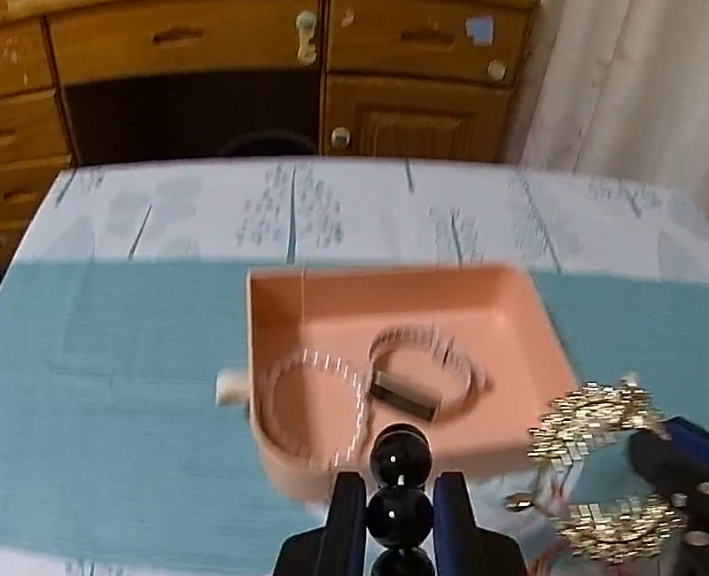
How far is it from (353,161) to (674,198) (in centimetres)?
34.3

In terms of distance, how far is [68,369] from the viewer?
33.2 cm

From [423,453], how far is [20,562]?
0.869 feet

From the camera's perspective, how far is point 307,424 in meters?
0.310

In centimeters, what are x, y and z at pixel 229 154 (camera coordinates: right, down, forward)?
(-31.5, -33.8, 132.1)

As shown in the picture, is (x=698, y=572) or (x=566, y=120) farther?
(x=566, y=120)

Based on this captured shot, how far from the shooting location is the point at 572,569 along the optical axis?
0.253 meters

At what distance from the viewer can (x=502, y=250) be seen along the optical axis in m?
0.429

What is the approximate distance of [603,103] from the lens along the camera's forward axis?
616 millimetres

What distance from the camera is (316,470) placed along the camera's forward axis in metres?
0.246

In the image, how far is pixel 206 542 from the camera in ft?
0.856

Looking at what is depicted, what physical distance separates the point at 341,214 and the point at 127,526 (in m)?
0.291

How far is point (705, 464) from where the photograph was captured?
6.10 inches

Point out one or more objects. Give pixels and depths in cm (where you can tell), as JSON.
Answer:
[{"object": "pearl bracelet", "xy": [305, 391]}, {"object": "pale band", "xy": [433, 364]}, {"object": "black bead bracelet", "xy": [400, 519]}, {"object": "pink tray", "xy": [393, 293], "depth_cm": 35.5}]

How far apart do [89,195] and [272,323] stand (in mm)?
251

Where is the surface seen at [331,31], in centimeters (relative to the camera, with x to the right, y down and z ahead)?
(-4.4, -43.1, 84.3)

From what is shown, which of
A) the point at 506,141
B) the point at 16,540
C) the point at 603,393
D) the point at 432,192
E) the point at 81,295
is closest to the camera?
the point at 603,393

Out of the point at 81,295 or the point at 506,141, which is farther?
the point at 506,141
